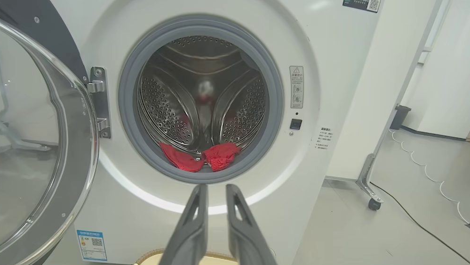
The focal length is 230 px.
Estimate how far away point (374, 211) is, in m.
1.008
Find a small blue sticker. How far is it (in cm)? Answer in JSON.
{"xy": [90, 237], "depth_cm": 54.4}
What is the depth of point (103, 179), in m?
0.478
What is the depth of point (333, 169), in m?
1.107
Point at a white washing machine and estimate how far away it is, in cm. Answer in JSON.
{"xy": [276, 54], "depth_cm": 39.3}
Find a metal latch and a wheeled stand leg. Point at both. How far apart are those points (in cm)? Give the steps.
Metal latch: at (96, 85), depth ≈ 40.3 cm
Wheeled stand leg: at (374, 203), depth ≈ 100.9 cm
Offset in the image plane ≈ 99.3 cm
Depth offset = 100.9 - 40.3 = 60.6 cm
Distance = sqrt(offset in the image plane^2 + depth offset^2) = sqrt(99.3^2 + 60.6^2) = 116.3 cm
